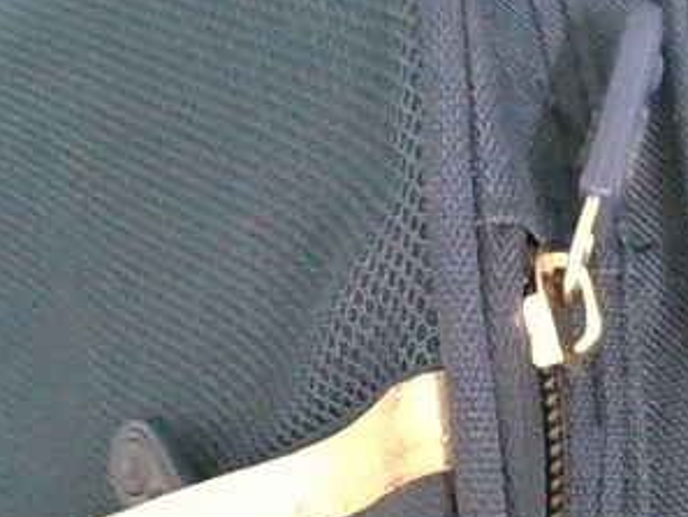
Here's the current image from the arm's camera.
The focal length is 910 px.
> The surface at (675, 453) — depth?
10.7 centimeters
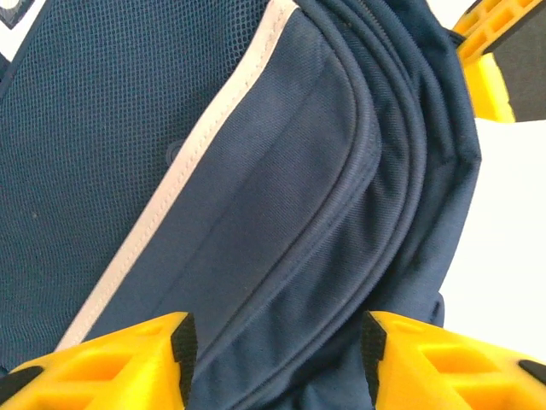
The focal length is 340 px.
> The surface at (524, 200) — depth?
26.2 centimeters
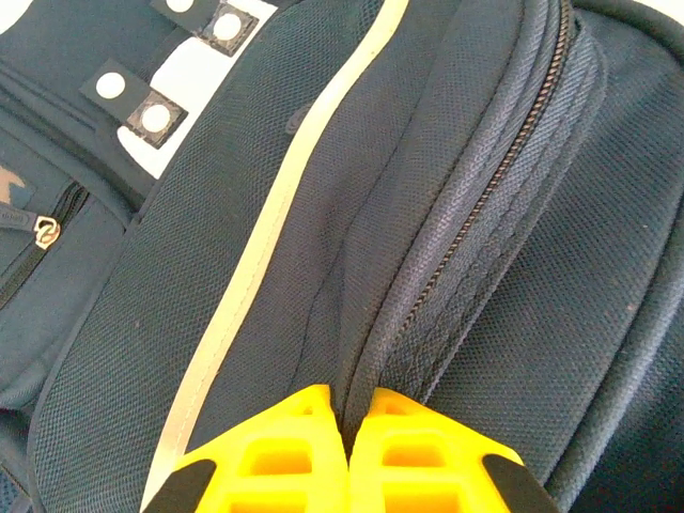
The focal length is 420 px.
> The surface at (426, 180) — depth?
8.0 centimeters
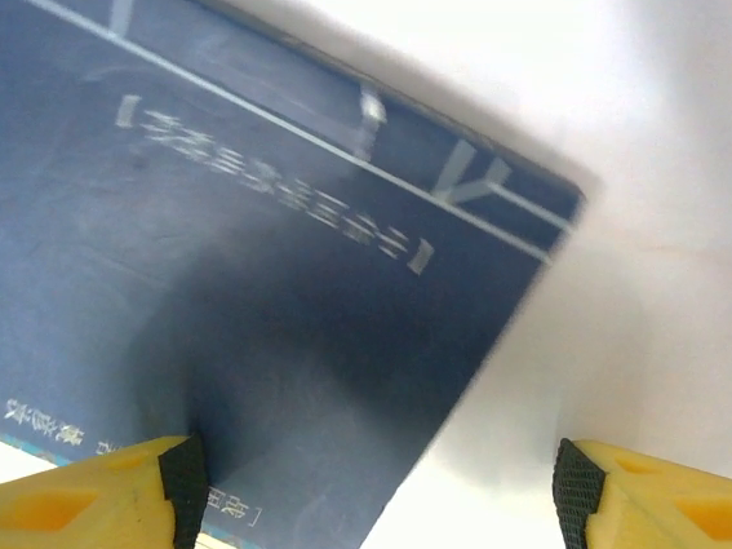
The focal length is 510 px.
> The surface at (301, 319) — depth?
8.4 centimeters
